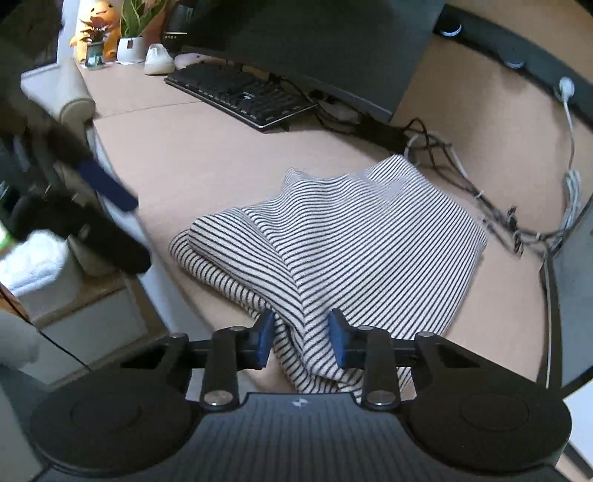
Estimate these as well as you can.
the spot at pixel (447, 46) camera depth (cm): 37.6
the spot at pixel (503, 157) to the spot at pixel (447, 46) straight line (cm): 24.5
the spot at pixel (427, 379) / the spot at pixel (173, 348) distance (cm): 7.4
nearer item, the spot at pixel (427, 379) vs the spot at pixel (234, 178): spot at pixel (427, 379)
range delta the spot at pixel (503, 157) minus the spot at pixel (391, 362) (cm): 32.8
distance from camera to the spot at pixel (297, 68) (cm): 40.7
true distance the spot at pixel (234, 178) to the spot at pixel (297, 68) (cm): 26.5
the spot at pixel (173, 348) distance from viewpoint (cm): 7.6
